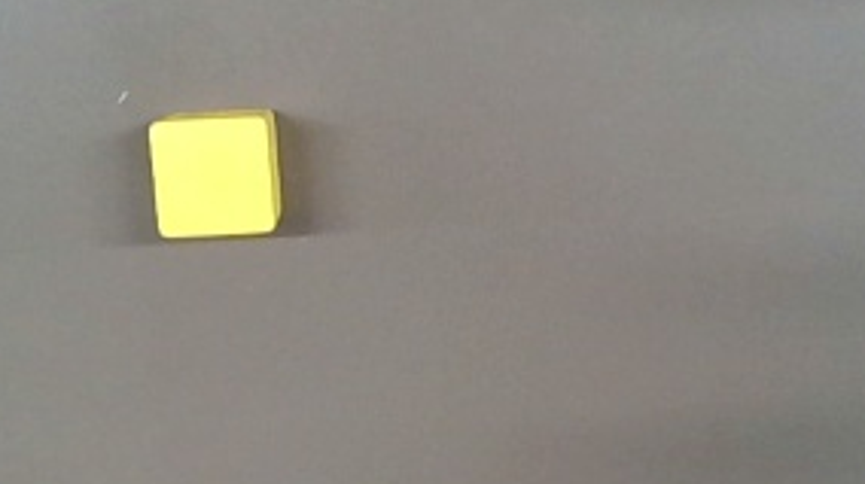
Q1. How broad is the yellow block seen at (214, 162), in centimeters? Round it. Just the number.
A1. 5

